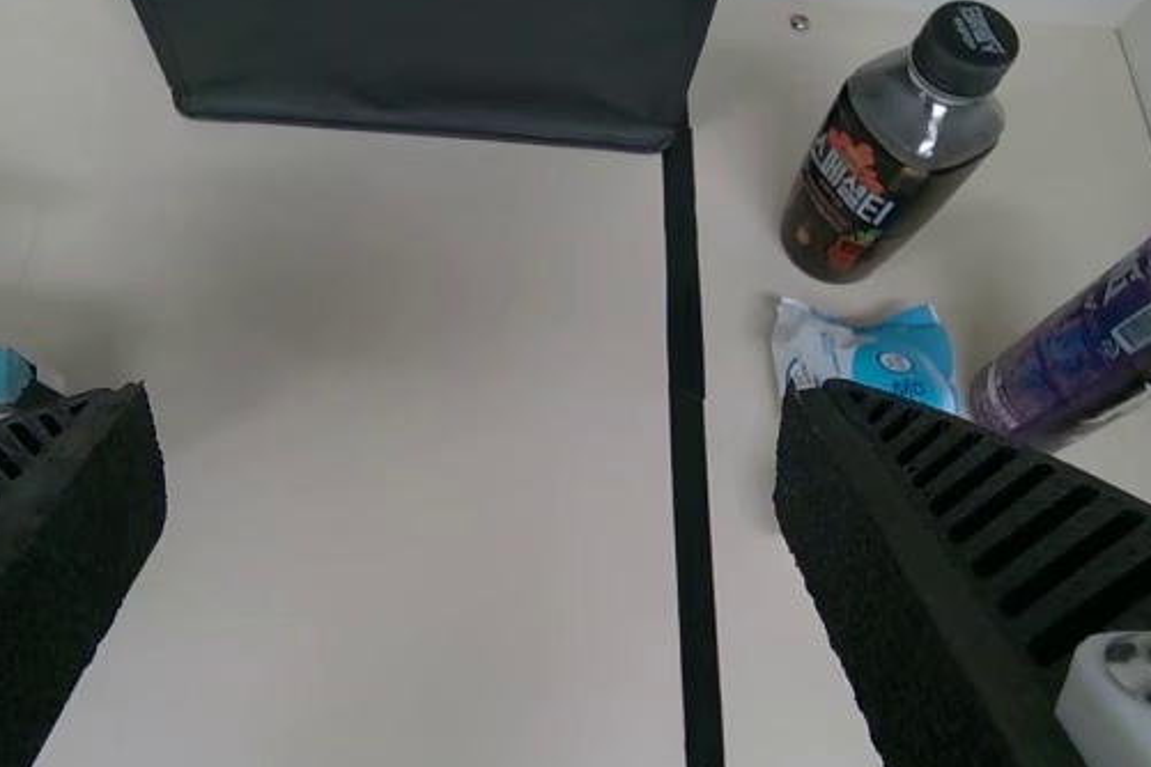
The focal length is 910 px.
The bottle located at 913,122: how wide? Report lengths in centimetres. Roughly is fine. Looks like 7 cm.
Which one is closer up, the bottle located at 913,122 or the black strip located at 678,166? The nearer one is the bottle.
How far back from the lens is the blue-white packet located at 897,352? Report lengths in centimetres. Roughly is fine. Its depth is about 43 cm.
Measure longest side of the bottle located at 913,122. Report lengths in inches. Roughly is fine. It comes to about 6 in.
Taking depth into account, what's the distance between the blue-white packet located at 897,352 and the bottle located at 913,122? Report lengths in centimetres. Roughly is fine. My estimate is 11 cm.
